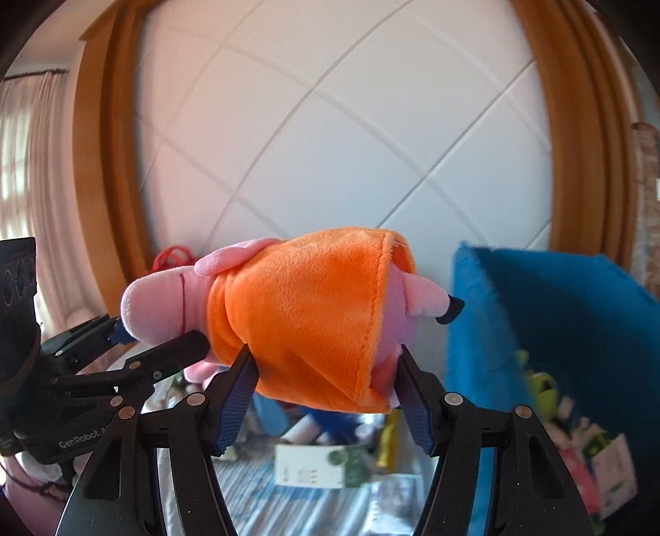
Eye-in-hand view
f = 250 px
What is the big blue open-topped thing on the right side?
A blue fabric-like bin
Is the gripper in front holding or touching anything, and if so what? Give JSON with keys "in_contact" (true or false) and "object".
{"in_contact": true, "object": "pink plush toy with an orange outfit"}
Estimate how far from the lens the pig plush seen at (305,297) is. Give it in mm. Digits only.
97
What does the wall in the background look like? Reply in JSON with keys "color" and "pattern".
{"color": "white", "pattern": "diagonal lines forming diamonds"}
